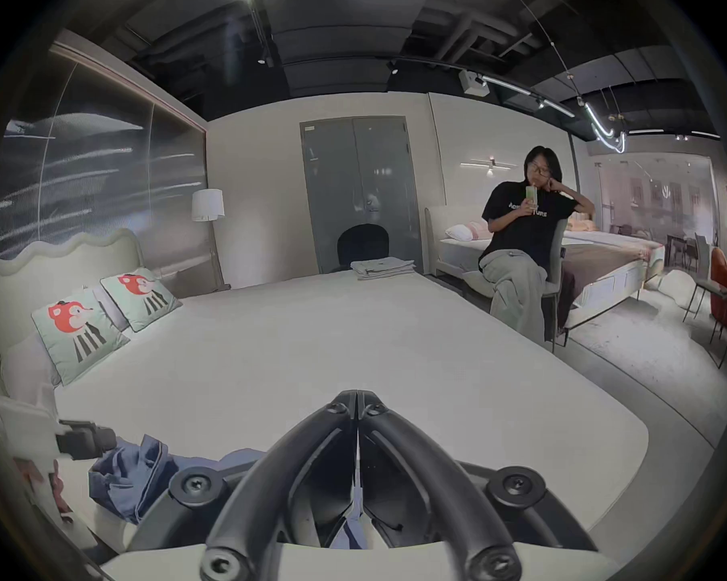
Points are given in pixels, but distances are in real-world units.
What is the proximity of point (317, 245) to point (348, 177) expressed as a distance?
3.284 ft

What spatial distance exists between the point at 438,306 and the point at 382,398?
0.42 metres

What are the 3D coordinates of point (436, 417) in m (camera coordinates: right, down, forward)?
(0.106, 0.184, 0.287)

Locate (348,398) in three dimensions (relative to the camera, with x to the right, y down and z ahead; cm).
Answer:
(-0.7, 5.1, 9.9)

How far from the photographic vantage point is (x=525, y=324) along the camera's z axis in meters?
0.72

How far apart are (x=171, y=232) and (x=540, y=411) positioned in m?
2.79

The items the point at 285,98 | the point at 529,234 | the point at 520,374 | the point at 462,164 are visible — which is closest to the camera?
the point at 520,374

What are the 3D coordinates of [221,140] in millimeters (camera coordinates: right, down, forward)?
(-1983, -2116, 2346)

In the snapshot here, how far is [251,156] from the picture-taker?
248.5 cm

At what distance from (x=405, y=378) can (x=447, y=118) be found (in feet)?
12.30

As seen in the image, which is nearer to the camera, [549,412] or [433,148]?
[549,412]

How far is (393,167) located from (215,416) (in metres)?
3.20

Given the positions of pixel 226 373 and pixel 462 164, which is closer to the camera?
pixel 226 373

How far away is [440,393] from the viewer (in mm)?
333

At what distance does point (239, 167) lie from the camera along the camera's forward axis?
2.50 meters

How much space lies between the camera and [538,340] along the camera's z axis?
714mm

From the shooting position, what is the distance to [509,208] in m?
1.08

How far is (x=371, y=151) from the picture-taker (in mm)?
2700

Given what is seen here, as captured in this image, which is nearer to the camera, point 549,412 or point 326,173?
point 549,412

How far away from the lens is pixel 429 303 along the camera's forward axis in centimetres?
73.3

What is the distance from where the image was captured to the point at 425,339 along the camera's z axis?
1.680ft

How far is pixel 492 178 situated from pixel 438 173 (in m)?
0.96

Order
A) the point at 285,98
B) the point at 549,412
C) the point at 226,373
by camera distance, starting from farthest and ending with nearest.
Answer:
the point at 285,98, the point at 226,373, the point at 549,412
